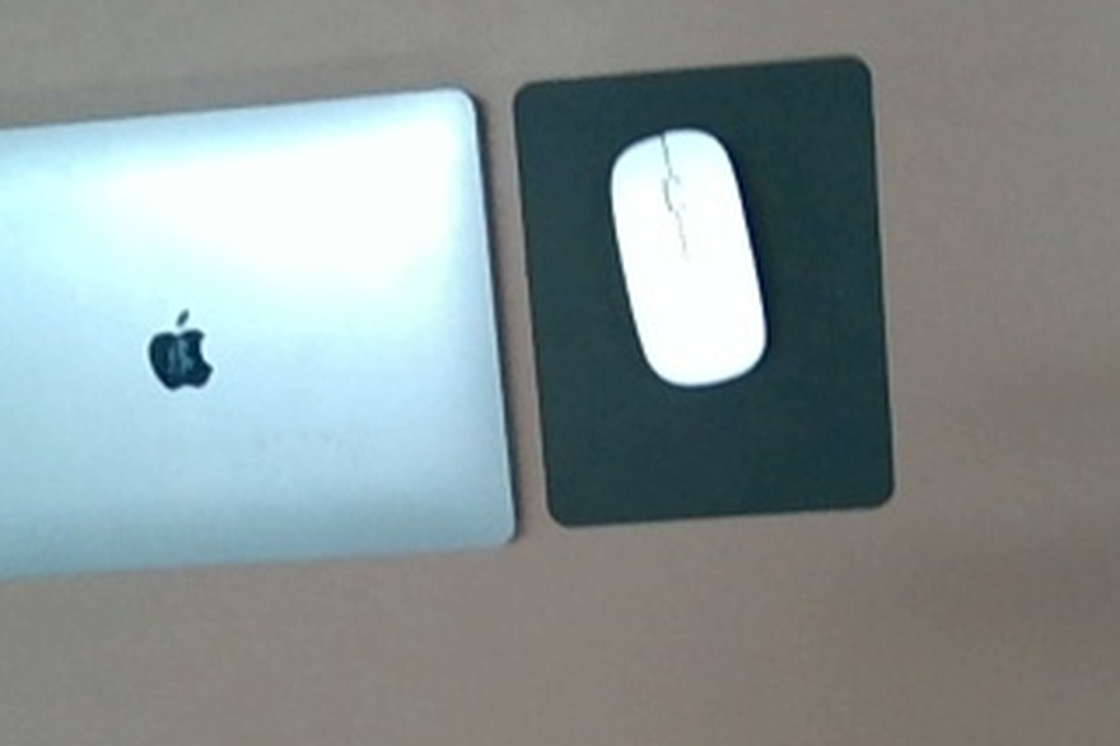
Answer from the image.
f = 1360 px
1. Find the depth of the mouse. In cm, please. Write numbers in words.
Sixty centimetres.
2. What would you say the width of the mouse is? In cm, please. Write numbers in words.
Six centimetres.
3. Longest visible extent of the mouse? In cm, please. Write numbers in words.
Eleven centimetres.
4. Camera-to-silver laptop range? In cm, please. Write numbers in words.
Sixty-three centimetres.
